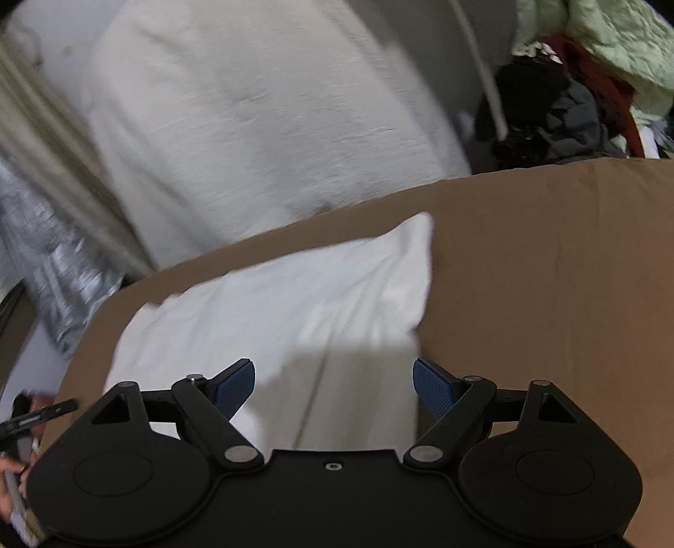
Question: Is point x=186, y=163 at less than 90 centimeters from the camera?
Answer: yep

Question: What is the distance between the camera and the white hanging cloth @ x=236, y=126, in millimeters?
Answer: 421 millimeters

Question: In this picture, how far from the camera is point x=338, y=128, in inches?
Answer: 16.1 inches

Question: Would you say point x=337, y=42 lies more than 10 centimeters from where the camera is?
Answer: yep

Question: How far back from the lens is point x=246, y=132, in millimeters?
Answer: 427 millimeters

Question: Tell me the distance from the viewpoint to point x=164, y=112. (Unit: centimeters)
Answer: 40.9 centimeters

